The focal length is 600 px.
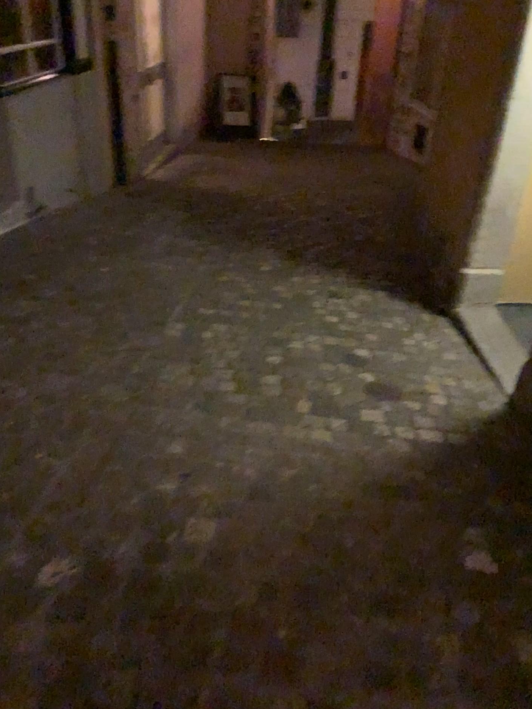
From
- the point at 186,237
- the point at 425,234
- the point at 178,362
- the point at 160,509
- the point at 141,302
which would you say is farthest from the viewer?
the point at 186,237

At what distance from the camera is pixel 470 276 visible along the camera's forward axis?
339cm

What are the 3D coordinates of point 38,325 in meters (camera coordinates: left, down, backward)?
(1.12, -0.14, -2.96)

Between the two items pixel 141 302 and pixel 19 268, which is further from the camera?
pixel 19 268

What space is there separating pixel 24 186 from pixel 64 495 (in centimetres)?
332

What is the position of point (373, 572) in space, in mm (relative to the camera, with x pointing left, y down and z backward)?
(-297, 599, -1667)

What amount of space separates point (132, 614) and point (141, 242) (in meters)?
3.37

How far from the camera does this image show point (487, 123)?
122 inches

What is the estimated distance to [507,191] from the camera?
3219 millimetres

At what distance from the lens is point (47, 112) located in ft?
14.8

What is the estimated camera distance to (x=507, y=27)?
9.81 feet

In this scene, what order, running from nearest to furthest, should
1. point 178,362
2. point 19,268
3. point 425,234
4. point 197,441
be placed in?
1. point 197,441
2. point 178,362
3. point 19,268
4. point 425,234

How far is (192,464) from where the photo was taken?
2075mm

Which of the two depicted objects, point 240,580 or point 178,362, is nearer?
point 240,580

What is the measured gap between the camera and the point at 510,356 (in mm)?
3015

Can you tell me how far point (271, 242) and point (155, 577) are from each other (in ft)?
11.6

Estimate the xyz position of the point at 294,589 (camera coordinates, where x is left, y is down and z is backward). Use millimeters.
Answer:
(-75, 618, -1595)

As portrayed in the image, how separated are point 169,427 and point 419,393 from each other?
115 centimetres

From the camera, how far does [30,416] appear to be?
2.24 metres

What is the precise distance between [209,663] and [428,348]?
2206 millimetres

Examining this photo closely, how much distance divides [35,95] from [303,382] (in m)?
3.21

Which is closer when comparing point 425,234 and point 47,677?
point 47,677

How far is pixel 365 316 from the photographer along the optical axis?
3536mm
